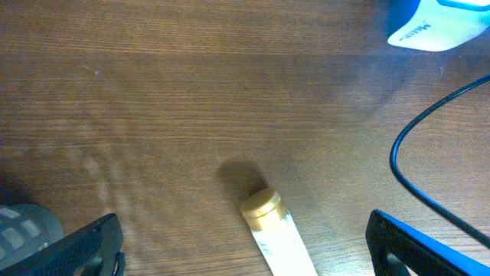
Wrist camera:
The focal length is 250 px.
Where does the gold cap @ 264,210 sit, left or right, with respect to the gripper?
Looks like right.

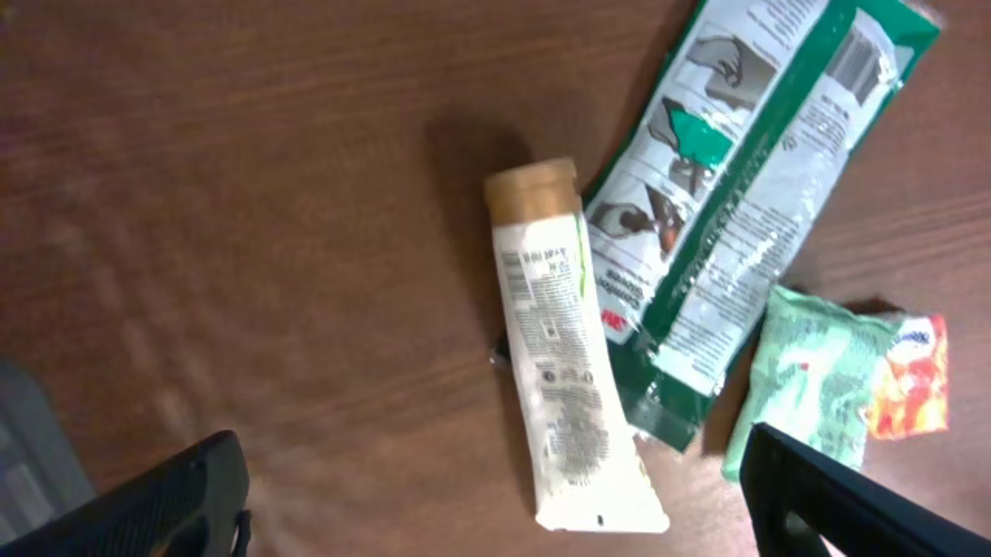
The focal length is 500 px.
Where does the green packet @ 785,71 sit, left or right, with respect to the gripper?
Looks like right.

